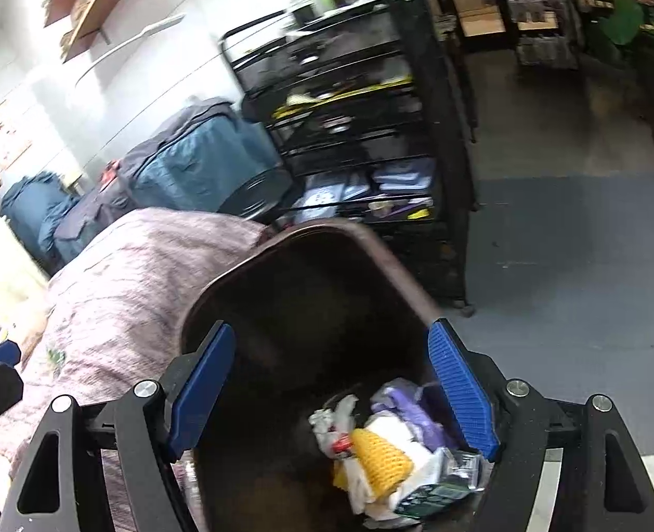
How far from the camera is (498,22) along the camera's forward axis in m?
2.400

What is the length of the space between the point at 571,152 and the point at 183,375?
165.8 centimetres

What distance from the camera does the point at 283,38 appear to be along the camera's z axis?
17.59 inches

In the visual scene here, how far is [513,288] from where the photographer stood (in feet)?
2.800

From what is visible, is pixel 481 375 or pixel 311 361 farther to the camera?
pixel 311 361

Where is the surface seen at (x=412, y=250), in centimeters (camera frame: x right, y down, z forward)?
(20.2, -3.5, 74.1)

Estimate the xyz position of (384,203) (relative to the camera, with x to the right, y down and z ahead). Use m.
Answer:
(0.111, -0.120, 0.605)

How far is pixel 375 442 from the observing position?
35.3cm

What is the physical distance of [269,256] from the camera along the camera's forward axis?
0.313m

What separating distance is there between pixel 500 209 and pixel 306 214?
823 millimetres

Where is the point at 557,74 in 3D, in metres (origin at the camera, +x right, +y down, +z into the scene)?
(1.750, -1.418, 1.625)

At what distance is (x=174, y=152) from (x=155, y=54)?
0.714m

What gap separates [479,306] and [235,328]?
0.775 metres

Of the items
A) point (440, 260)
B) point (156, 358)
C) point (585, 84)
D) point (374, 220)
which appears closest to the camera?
point (156, 358)

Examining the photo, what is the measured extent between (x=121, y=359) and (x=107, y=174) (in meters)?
0.915

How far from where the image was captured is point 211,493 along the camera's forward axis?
0.180m

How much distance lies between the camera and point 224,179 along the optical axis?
103.3 cm

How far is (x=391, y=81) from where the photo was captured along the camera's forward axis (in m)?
0.462

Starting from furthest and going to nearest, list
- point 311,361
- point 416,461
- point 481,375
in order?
point 311,361 > point 416,461 > point 481,375

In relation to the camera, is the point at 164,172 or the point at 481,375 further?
the point at 164,172

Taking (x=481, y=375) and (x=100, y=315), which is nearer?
(x=481, y=375)

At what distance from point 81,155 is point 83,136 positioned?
34.4 cm

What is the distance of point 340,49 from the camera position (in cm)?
43.4
